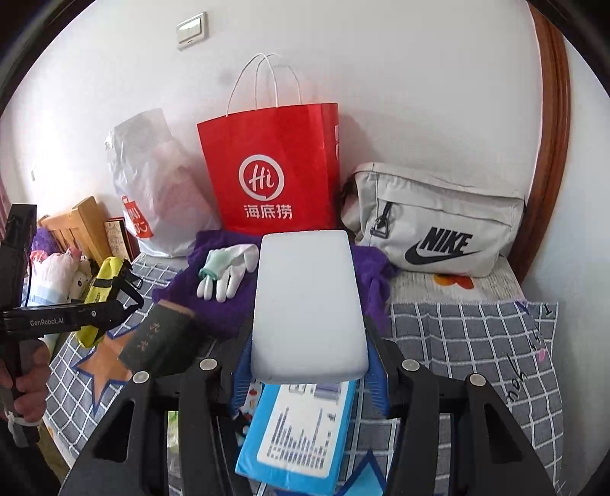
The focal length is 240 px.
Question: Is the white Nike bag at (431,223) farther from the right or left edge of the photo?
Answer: Left.

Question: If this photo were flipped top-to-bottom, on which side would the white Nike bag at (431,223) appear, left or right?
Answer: Right.

